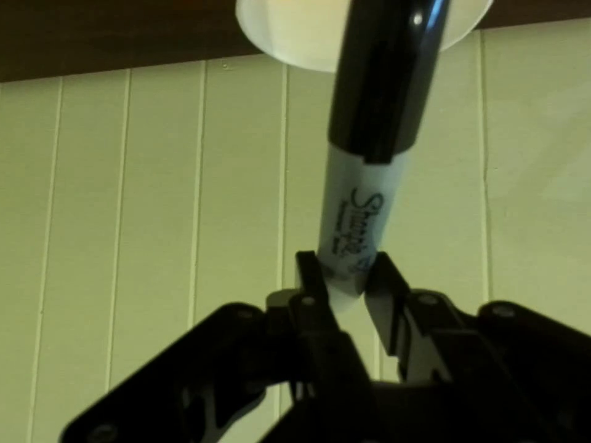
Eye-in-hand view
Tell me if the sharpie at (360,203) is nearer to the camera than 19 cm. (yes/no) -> Yes
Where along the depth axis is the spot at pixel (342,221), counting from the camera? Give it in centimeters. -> Roughly 13.4 cm.
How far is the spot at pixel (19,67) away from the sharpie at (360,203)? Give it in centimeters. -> Somewhere around 43.5 cm.
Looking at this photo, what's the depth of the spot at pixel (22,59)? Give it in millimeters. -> Maybe 405 mm.
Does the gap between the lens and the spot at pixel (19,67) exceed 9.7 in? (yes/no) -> Yes
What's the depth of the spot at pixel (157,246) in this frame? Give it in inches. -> I'd say 16.5 in.
